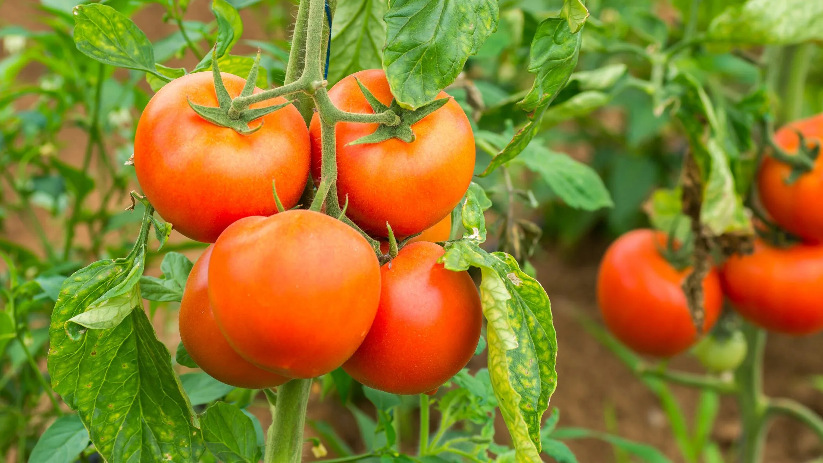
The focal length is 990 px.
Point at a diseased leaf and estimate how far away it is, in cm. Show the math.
Position in the image: (119, 376)
Edges: (70, 277), (167, 460)
Span in pixels = √((167 - 70)² + (460 - 277)²) = 207 px
Actual span ≈ 9.0 cm
Depth = focal length × actual span / span in pixels = 990 × 9.0 / 207 = 43.0 cm
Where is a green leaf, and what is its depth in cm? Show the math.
Position in the image: (514, 341)
Edges: (473, 240), (537, 460)
Span in pixels = √((537 - 473)² + (460 - 240)²) = 229 px
Actual span ≈ 9.5 cm
Depth = focal length × actual span / span in pixels = 990 × 9.5 / 229 = 41.1 cm
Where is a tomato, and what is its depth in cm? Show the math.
Position in the image: (216, 158)
Edges: (134, 147), (307, 173)
Span in pixels = √((307 - 134)² + (173 - 147)²) = 175 px
Actual span ≈ 7.1 cm
Depth = focal length × actual span / span in pixels = 990 × 7.1 / 175 = 40.2 cm
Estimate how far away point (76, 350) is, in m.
0.418
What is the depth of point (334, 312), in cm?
38.1
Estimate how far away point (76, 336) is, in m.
0.406
